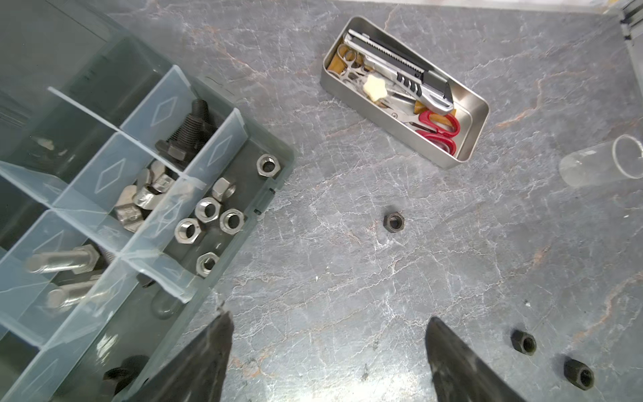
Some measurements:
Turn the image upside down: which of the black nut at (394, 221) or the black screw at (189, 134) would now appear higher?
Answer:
the black nut
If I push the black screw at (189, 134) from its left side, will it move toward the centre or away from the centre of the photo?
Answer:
toward the centre
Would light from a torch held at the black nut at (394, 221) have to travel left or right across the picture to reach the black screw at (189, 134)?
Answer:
left
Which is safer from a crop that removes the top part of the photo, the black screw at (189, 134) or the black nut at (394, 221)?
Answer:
the black nut
